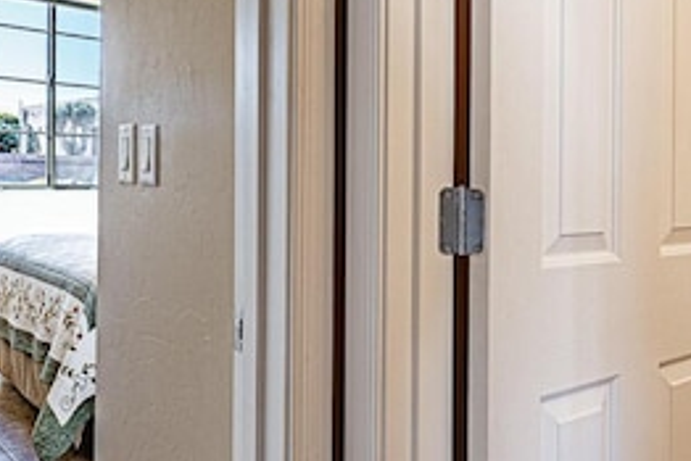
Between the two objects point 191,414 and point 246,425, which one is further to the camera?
point 191,414

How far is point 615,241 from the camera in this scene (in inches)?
43.7

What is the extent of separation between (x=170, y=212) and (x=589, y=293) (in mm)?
690

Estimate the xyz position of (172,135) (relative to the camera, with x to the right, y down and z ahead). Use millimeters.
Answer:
(-278, -161, 1261)

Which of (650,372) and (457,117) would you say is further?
(650,372)

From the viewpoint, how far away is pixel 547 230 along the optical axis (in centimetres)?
102

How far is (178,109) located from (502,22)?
1.88ft

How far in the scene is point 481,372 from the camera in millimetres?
964

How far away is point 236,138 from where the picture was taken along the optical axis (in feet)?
3.38

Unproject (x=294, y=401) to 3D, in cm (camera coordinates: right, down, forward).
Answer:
(-6, 21, 95)

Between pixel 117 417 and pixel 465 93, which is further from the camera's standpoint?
pixel 117 417

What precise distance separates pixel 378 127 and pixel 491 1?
0.22m

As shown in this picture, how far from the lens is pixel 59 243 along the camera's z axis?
368 cm

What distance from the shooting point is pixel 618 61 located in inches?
42.8

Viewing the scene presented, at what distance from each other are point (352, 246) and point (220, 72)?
0.37m

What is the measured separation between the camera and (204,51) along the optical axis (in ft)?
3.81

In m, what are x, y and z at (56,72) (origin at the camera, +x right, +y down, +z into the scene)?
(-2.00, -1.14, 5.44)

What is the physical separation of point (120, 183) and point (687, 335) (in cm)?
105

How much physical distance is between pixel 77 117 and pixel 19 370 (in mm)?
2627

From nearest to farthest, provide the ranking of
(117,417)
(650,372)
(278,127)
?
(278,127)
(650,372)
(117,417)

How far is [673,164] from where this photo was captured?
3.93ft

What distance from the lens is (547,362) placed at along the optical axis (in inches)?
40.4

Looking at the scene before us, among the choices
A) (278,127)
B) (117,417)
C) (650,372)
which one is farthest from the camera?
(117,417)
